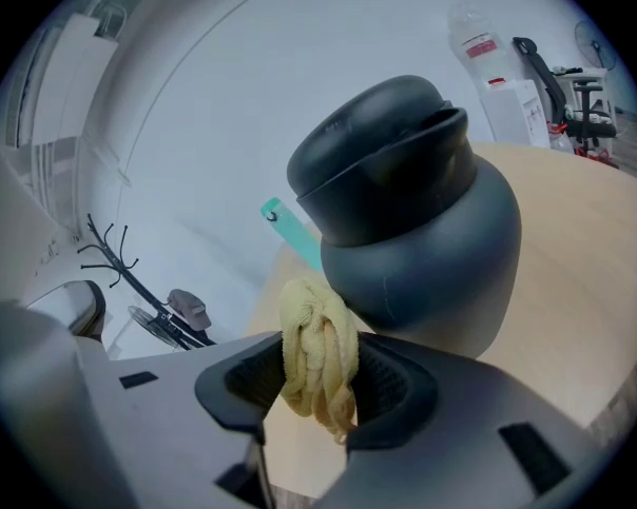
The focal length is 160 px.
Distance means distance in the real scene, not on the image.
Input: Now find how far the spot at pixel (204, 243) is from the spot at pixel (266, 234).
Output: around 0.563 m
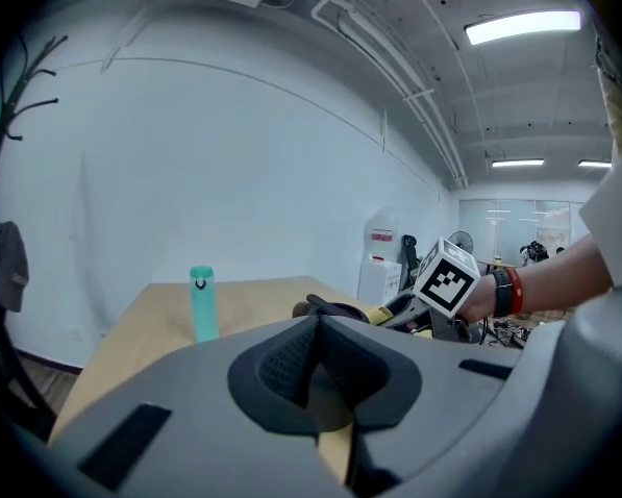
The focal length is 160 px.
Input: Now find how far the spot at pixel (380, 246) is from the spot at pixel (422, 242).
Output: around 1.695 m
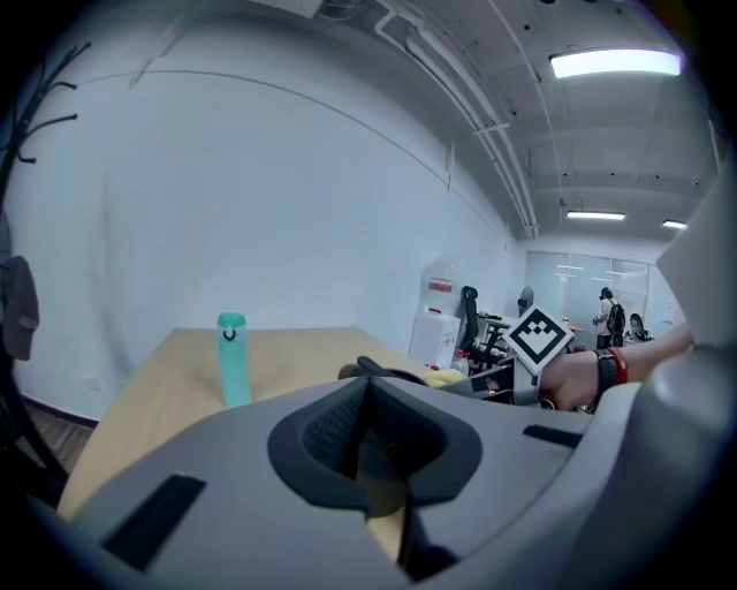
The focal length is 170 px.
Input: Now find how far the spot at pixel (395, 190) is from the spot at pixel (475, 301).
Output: around 1.789 m
